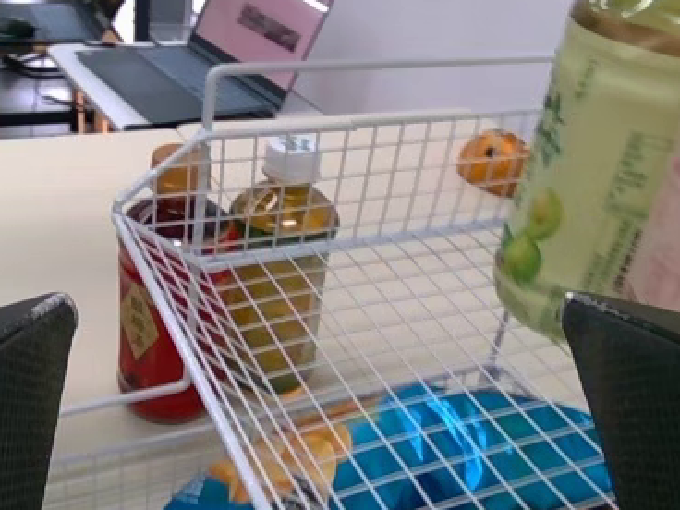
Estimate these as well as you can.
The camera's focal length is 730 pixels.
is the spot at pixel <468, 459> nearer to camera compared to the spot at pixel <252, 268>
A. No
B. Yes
B
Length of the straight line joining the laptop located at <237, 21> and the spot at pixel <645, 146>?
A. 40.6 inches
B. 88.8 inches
A
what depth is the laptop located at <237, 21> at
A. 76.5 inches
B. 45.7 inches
B
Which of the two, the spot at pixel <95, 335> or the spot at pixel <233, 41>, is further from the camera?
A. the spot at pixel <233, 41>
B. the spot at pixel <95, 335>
A
